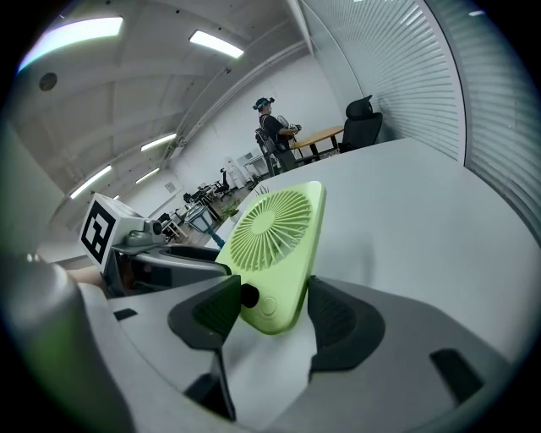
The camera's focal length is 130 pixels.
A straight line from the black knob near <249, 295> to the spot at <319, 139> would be 1.86m long.
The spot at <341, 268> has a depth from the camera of 0.20m.
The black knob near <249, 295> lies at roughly 0.09m from the camera.
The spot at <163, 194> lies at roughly 4.84m from the camera.
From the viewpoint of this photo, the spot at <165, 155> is 4.19m away.
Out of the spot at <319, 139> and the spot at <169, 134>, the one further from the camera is the spot at <169, 134>.
